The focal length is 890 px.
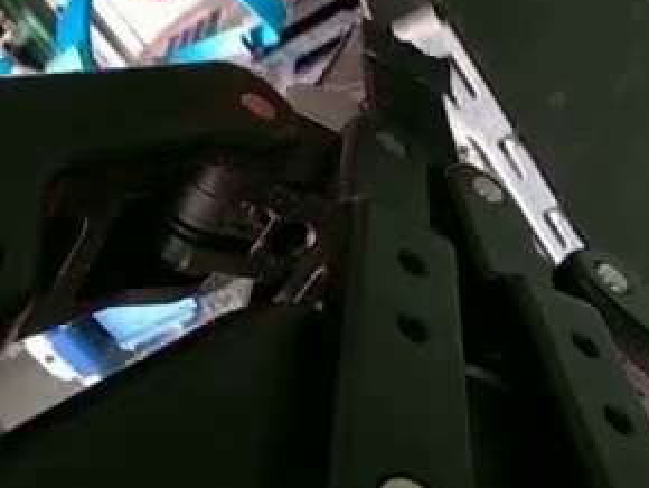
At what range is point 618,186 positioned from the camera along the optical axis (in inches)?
7.38

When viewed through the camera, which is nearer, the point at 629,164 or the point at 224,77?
the point at 224,77

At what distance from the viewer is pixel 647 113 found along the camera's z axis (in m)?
0.18

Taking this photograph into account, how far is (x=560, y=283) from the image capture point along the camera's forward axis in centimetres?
11.9

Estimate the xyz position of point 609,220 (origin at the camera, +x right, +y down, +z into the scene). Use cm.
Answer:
(6.2, -0.5, 19.3)

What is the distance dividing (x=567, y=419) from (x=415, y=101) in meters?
0.07

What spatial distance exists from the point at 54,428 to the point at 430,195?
0.229ft

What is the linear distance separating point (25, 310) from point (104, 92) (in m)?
0.03

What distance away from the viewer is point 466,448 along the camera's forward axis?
0.07m

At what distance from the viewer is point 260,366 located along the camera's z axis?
0.08m

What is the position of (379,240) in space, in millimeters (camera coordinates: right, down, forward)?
(6, -1, 93)

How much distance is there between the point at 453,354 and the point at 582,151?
0.11m

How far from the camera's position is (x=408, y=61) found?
0.492 feet

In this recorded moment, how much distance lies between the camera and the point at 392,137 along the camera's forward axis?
0.12 metres

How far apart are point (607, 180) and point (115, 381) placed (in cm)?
13.8

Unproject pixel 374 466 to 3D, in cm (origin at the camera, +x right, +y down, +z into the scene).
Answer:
(0.4, 1.6, 6.8)

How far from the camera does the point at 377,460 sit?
69 millimetres

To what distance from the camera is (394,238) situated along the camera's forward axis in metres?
0.10
